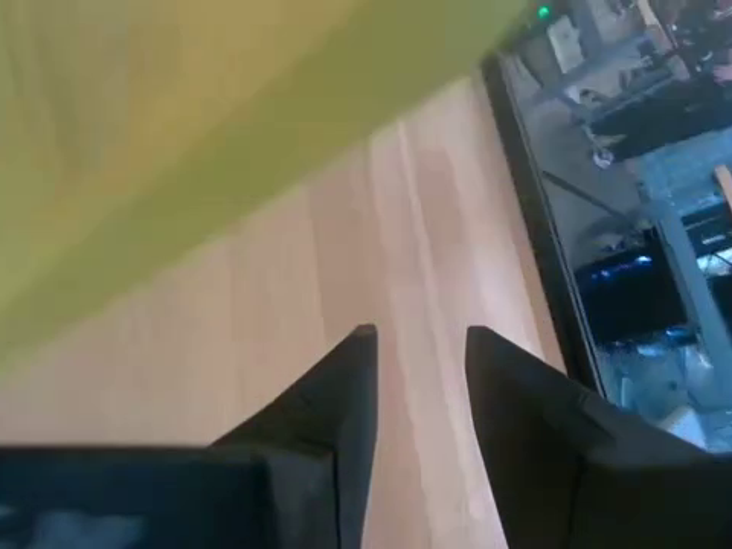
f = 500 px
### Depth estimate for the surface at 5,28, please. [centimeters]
About 15.7 cm from the camera.

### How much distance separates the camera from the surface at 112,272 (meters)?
The surface at 112,272 sits about 0.157 m away.

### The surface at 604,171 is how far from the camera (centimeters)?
That's 224.8 cm.

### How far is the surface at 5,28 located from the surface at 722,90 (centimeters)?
That's roughly 247.6 cm.

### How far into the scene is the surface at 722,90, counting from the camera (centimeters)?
195.1 cm or so.

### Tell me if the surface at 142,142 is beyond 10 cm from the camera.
Yes

